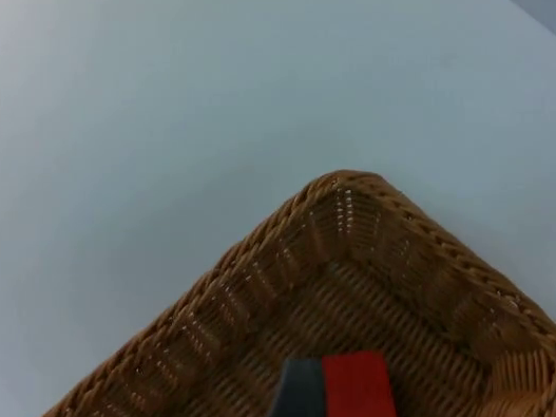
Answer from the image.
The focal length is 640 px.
Find the distance between pixel (12,374) and the camera. Tell me briefly.
Pixel (12,374) sits about 44.1cm away.
how far pixel (375,128) from pixel (279,129)
Tell me briefly.
roughly 7.5cm
Checking: how far is pixel (254,160) from my camera right now? Tell me briefly.
Pixel (254,160) sits about 50.0cm away.
